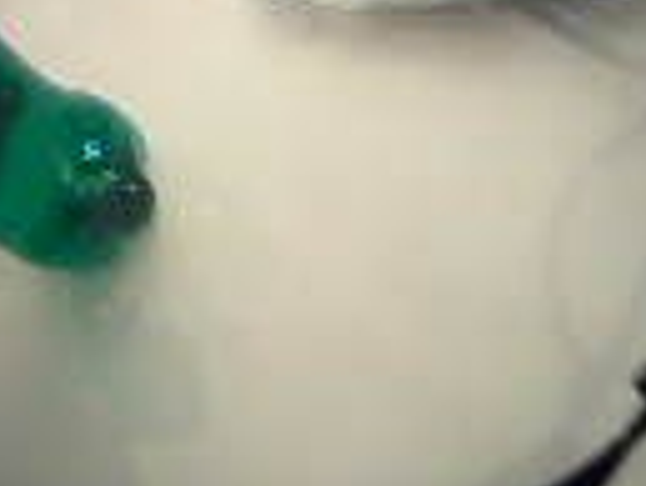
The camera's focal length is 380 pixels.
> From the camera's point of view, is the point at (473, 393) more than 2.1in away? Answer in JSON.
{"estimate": true}
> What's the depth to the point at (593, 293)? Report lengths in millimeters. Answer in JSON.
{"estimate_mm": 96}
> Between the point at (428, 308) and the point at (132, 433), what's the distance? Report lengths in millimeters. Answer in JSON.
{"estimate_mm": 119}
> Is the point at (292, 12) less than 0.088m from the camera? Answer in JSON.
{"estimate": false}
